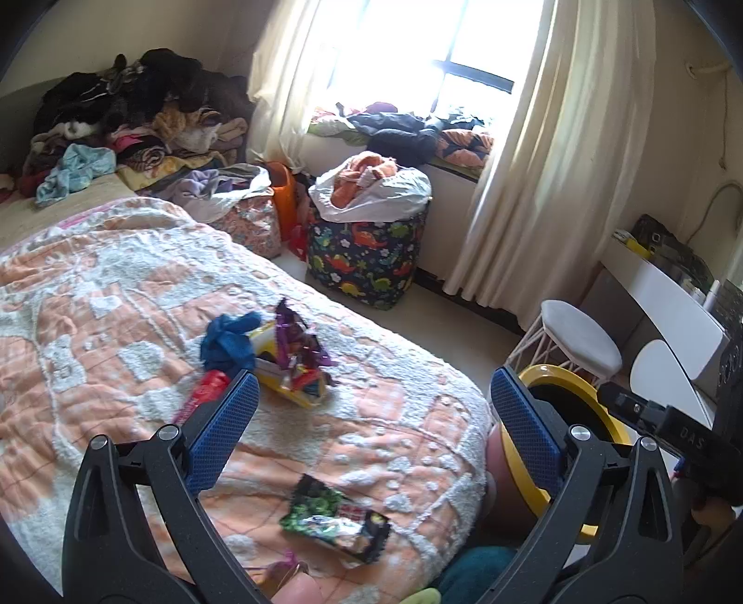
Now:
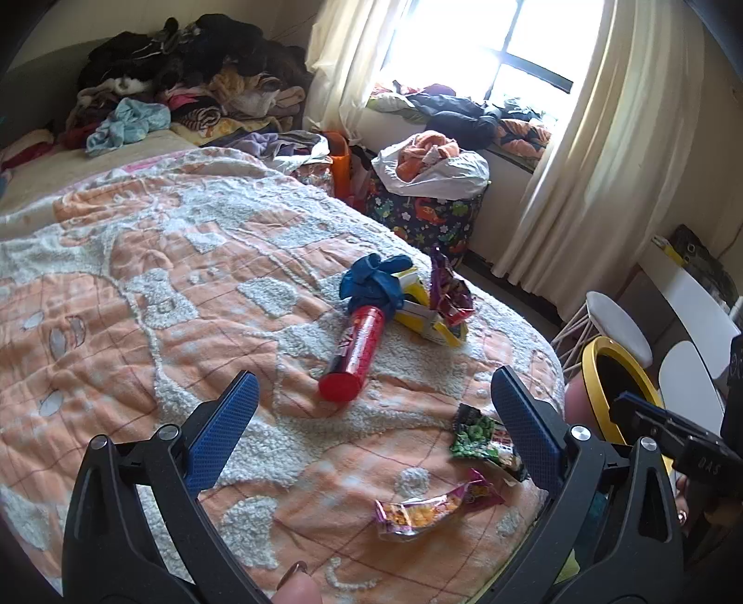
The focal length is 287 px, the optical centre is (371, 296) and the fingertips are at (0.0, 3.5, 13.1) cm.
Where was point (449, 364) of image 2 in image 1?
[307, 427]
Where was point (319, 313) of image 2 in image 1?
[178, 377]
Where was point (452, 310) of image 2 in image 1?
[298, 371]
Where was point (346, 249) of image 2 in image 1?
[221, 304]
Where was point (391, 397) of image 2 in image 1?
[231, 463]
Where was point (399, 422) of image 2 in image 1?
[234, 488]
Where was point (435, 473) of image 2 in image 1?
[263, 543]
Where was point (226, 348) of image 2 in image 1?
[99, 411]
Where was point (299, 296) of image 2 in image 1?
[165, 360]
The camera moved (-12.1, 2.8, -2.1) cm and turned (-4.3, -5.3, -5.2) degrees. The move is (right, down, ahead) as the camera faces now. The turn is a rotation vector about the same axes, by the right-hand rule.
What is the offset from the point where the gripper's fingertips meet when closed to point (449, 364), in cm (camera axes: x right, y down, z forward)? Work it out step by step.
In image 1: (307, 427)
Lens distortion: too large to triangulate
Estimated depth ≈ 26.5 cm
Right of the camera ≈ 7.6 cm
Down from the camera ≈ 6.6 cm
From the fingertips = (right, down, depth) - fingertips = (7.6, 6.6, 26.5) - (0.0, 3.5, 13.1) = (7.6, 3.1, 13.4) cm
Would the fingertips close on that exact spot? no
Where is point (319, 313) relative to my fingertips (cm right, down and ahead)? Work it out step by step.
In image 1: (178, 377)
Lens distortion: too large to triangulate
Estimated depth ≈ 26.4 cm
Right of the camera = (x - centre x) · depth / focal length = (319 - 371) · 26.4 / 287 = -4.8 cm
Down from the camera = (y - centre y) · depth / focal length = (313 - 296) · 26.4 / 287 = 1.6 cm
From the fingertips = (right, down, depth) - fingertips = (-4.8, 1.6, 26.4) - (0.0, 3.5, 13.1) = (-4.8, -1.9, 13.3) cm
Would the fingertips close on that exact spot? no
